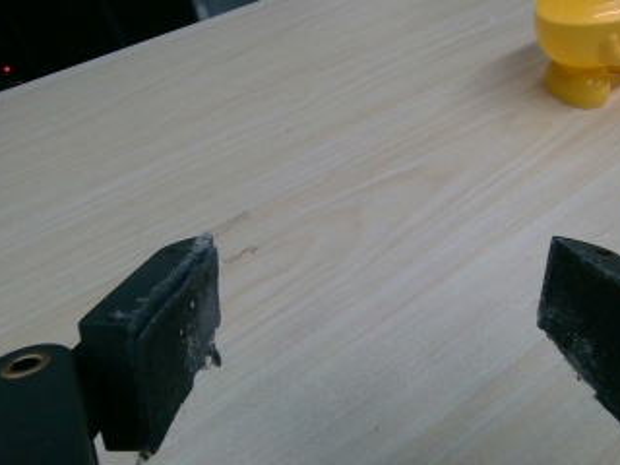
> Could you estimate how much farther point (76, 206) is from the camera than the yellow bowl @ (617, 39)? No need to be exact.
Estimated 7 centimeters.
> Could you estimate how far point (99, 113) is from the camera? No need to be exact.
The depth is 36 centimeters.
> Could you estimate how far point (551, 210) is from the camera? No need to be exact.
21 centimeters, roughly.
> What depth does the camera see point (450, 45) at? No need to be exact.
Estimated at 34 centimeters.
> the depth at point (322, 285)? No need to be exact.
Maybe 21 centimeters.
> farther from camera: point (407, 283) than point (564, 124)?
No.
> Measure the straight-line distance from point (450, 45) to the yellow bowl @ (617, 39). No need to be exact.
The distance is about 14 centimeters.
